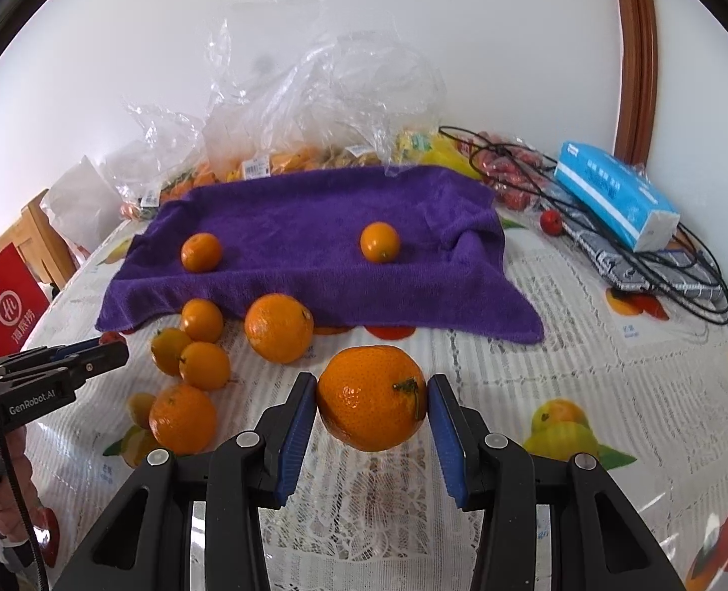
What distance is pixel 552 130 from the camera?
1.396ft

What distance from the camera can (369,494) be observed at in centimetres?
12.6

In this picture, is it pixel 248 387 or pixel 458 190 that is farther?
pixel 458 190

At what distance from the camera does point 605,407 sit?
0.453 ft

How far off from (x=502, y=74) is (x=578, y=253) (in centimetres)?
35.1

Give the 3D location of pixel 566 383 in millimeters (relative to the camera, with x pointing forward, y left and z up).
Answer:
(157, -126, -55)

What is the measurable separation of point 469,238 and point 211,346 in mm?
193

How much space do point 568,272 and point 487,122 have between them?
1.162 ft

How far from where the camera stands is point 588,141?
419mm

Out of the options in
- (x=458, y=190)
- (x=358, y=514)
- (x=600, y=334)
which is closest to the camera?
(x=358, y=514)

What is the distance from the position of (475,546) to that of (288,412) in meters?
0.106

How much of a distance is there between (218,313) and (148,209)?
0.343 metres

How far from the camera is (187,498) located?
0.199 ft

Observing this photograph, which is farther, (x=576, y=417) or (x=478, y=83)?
(x=478, y=83)

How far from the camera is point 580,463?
5.9cm

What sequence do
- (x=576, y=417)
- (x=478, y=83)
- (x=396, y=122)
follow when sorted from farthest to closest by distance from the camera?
1. (x=478, y=83)
2. (x=396, y=122)
3. (x=576, y=417)

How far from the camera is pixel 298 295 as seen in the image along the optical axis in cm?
20.6

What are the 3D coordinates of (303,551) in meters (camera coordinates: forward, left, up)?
(0.103, 0.029, -0.117)

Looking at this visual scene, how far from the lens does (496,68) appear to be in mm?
375

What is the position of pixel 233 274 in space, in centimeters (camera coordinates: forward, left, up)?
(21.0, 9.5, 1.5)

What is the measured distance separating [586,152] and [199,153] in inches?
19.16

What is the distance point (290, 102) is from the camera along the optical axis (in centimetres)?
33.3

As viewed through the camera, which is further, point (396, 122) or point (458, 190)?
point (396, 122)
